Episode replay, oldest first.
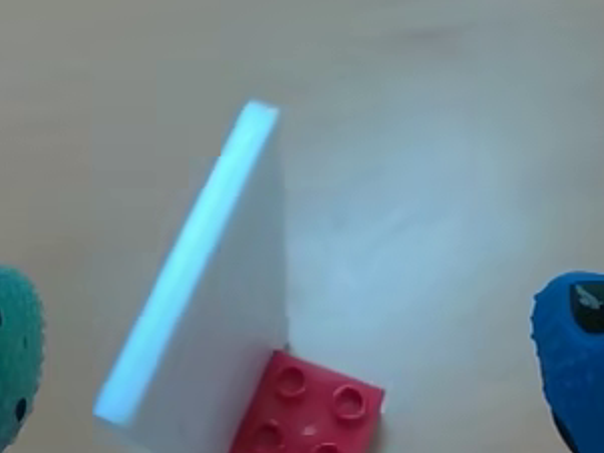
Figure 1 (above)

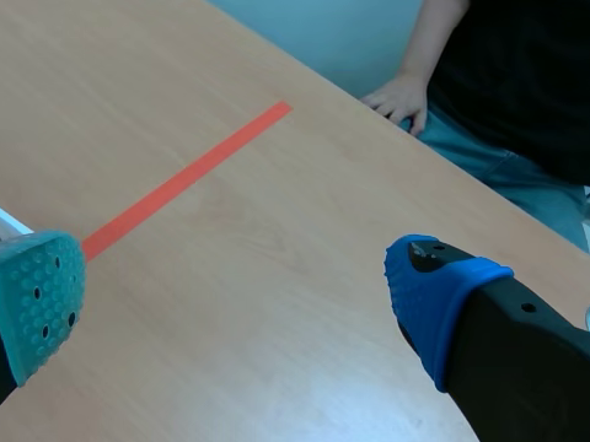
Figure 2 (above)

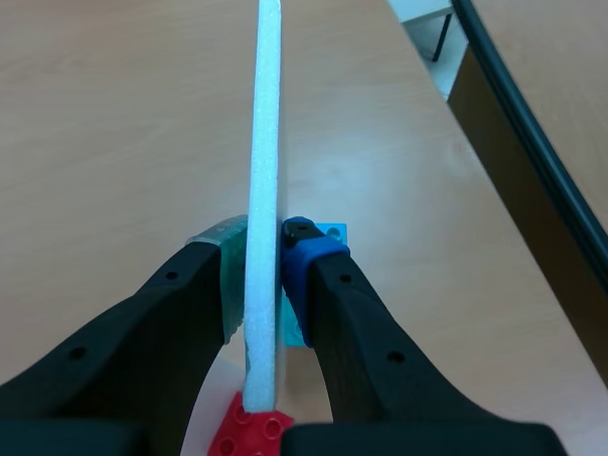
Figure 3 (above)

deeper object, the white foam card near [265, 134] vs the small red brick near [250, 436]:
The small red brick.
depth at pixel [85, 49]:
35.2 cm.
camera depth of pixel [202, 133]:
30.2 cm.
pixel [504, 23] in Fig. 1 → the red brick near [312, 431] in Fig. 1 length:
16.4 cm.
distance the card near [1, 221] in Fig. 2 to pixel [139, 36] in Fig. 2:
36.9 cm.
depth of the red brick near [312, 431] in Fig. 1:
20.5 cm.
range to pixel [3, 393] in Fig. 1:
12.2 cm.
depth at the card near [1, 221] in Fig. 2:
33.1 cm.
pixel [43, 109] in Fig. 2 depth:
49.7 cm.
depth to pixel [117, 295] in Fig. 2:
40.0 cm.
